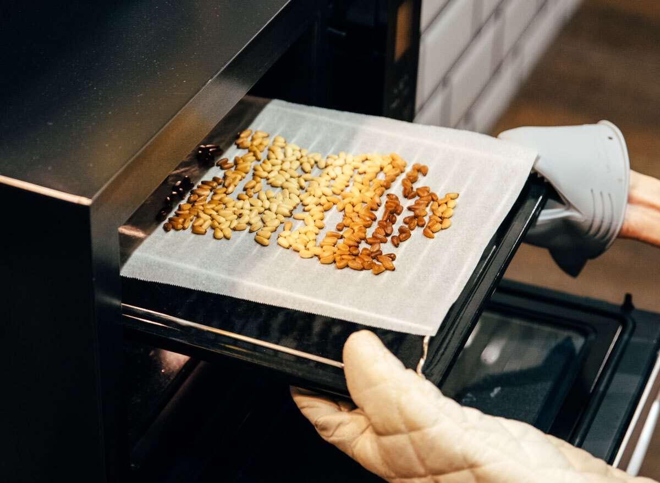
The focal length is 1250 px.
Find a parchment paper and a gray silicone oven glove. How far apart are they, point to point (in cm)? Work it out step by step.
Parchment paper: at (352, 288), depth ≈ 109.2 cm
Gray silicone oven glove: at (578, 188), depth ≈ 126.7 cm
Offset across the image ≈ 25.1 cm
Depth offset = 126.7 - 109.2 = 17.5 cm
Total distance = √(offset across the image² + depth offset²) = √(25.1² + 17.5²) = 30.6 cm
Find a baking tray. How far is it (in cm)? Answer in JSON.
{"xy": [288, 327], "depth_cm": 105.0}
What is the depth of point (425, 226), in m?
1.153
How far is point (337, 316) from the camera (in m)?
1.062
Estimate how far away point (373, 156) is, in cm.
124.0
